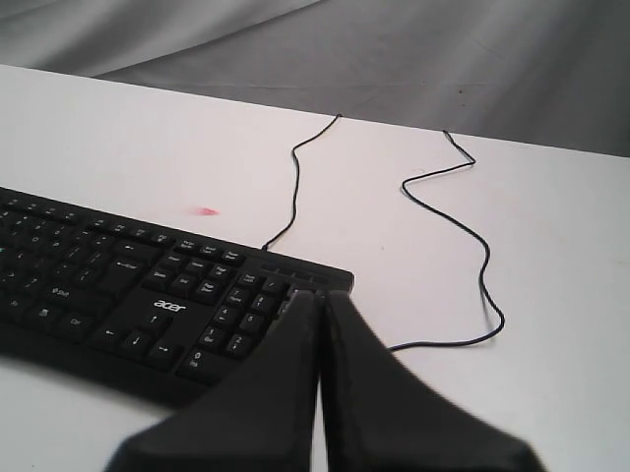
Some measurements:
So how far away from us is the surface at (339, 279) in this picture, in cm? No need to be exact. 37
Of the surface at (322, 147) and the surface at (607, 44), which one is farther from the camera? surface at (607, 44)
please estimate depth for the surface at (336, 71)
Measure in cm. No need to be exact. 120
